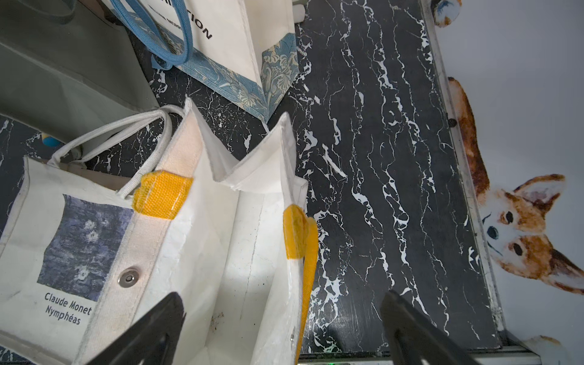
the surface at 369,291 distance to camera ... 344 mm
farther target (the surface at 395,316, the surface at 424,93) ... the surface at 424,93
straight-line distance the surface at 117,60 to the surface at 195,56 ... 201 mm
